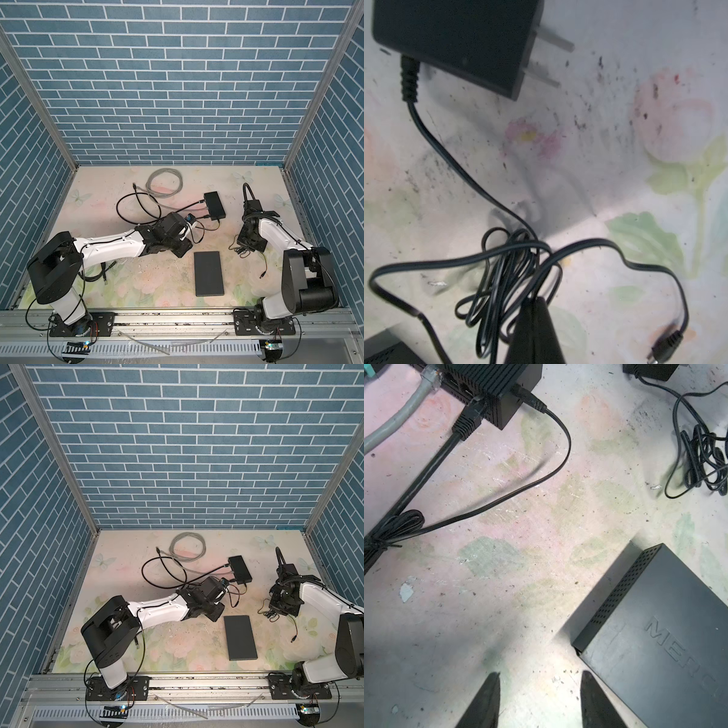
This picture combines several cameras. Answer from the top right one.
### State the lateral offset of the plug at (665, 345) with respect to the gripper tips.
9.3 cm to the right

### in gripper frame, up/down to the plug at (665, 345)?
6.5 cm down

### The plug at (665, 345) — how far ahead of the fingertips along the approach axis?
1.8 cm

